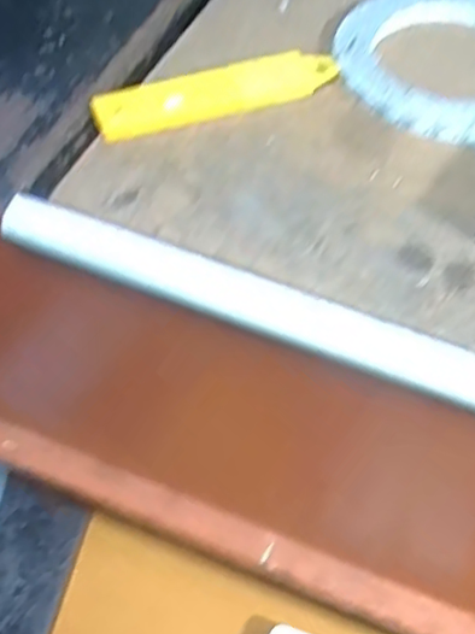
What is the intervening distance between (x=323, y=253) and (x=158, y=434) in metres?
0.465

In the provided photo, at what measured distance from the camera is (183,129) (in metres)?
0.370

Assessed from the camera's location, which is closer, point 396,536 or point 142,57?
point 142,57

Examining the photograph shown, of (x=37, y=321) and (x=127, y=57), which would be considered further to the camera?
(x=37, y=321)

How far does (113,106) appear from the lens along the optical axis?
366 mm

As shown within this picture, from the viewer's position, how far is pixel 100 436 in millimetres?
761

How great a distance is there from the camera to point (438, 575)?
1.919ft

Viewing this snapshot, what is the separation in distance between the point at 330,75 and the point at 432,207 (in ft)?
0.336

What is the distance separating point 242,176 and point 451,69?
14.9 centimetres

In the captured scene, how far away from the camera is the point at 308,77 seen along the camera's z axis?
1.278ft

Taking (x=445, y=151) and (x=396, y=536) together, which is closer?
(x=445, y=151)

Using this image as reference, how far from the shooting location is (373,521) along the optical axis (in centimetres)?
62.5

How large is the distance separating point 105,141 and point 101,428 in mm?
452

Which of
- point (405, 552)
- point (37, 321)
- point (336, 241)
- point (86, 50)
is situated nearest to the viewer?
point (336, 241)

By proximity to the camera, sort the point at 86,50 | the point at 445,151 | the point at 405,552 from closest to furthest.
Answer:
the point at 445,151 < the point at 86,50 < the point at 405,552

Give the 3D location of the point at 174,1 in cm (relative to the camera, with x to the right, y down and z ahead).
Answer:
(-3.6, -18.0, 42.8)

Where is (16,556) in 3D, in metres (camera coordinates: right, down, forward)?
(-0.177, 0.192, 0.585)

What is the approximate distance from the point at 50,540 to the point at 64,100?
370 mm

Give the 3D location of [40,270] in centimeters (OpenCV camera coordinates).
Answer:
(-18.5, -4.3, 70.3)

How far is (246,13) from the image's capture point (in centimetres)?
42.7

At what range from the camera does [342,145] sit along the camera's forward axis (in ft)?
1.194

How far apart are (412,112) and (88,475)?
0.339m

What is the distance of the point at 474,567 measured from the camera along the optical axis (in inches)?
22.59
